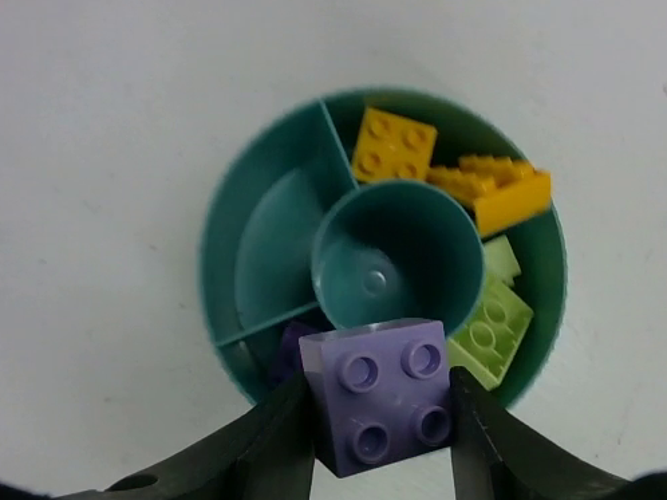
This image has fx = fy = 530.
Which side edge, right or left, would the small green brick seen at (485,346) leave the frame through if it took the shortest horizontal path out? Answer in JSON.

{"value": "right"}

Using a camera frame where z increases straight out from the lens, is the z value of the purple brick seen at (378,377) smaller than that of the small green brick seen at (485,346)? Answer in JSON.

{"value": "yes"}

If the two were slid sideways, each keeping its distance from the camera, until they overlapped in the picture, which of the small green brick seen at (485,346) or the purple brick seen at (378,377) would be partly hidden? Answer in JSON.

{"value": "the small green brick"}

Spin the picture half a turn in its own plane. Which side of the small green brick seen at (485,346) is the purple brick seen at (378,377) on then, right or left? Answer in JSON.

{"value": "right"}

